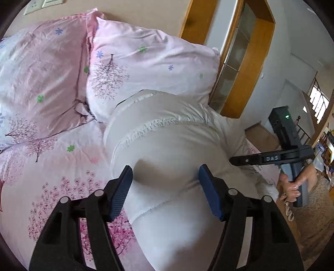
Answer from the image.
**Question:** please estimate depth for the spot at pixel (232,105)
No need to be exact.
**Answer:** About 1.65 m.

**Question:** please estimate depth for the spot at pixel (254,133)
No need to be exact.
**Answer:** About 2.61 m.

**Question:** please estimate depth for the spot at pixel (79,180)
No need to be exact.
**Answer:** About 0.22 m.

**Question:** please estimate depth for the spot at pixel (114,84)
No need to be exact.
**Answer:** About 0.35 m.

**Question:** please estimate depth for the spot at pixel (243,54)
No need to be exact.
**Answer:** About 1.27 m.

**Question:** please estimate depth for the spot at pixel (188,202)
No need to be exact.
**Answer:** About 0.10 m.

